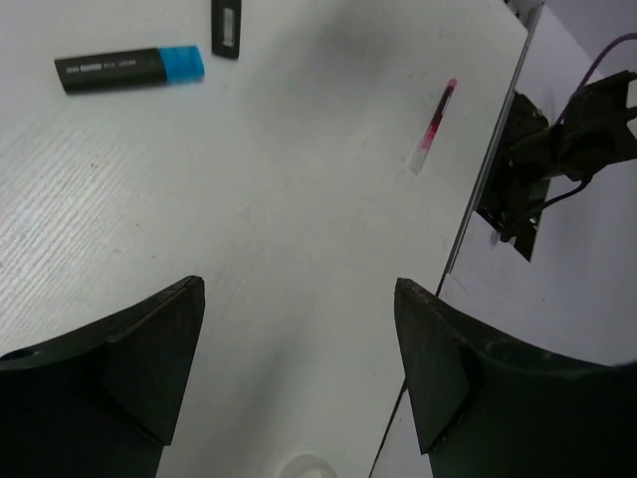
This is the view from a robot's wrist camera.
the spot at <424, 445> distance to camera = 4.2 inches
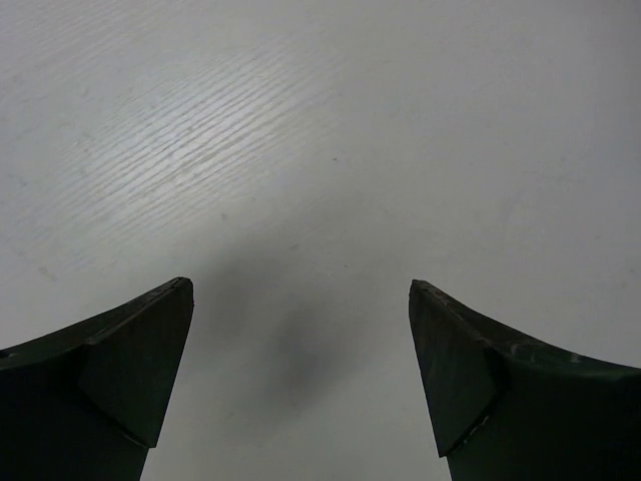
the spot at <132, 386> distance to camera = 4.0 inches
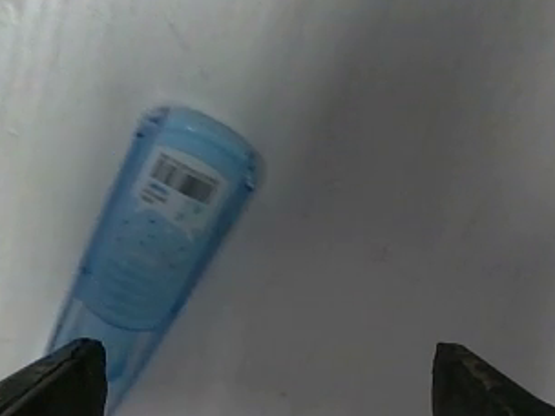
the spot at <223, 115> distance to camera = 6.2 inches
